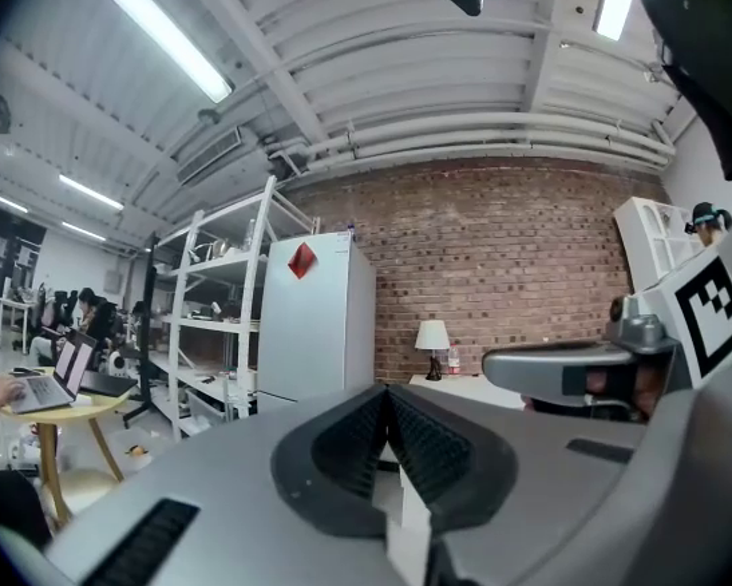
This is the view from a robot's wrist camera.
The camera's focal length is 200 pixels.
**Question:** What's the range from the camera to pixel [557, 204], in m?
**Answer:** About 1.153 m

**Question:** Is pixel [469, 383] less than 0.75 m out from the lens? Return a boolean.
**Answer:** False

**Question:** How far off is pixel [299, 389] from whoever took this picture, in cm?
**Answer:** About 89.9 cm

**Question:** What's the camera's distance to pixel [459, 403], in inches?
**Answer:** About 3.0 in

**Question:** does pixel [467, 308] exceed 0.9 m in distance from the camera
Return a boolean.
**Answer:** True

